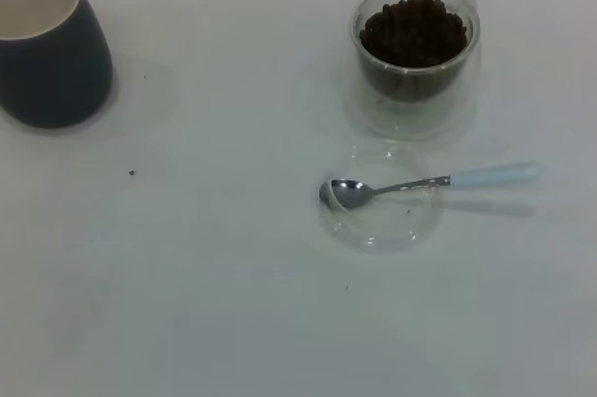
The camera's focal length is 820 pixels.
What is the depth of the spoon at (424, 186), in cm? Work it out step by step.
True span ~ 15.5 cm
Endpoints: (321, 196), (538, 177)
Span in the image = sqrt((538 - 321)**2 + (196 - 177)**2) = 218 px
Distance from the camera = focal length * true span / span in the image = 820 * 15.5 / 218 = 58.3 cm
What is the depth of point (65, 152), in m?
0.620
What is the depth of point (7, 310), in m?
0.554
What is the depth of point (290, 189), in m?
0.593
